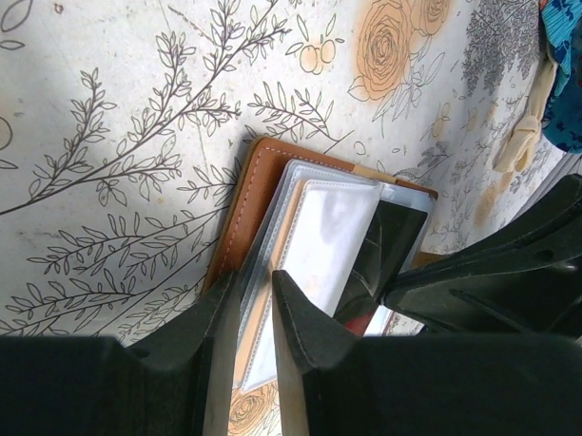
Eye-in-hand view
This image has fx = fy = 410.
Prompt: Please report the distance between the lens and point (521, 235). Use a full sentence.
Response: Point (521, 235) has a depth from the camera of 22.2 cm.

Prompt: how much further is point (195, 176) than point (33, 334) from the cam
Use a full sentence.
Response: The depth gap between point (33, 334) and the farther point (195, 176) is 2.2 cm.

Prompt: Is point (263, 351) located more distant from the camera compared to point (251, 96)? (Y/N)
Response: Y

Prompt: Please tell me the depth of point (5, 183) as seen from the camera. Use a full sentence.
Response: In this image, the depth of point (5, 183) is roughly 8.8 cm.

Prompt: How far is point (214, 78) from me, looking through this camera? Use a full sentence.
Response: Along the camera's viewing axis, point (214, 78) is 12.0 cm out.

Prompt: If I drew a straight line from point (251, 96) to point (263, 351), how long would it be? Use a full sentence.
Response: Going straight from point (251, 96) to point (263, 351) covers 10.2 cm.

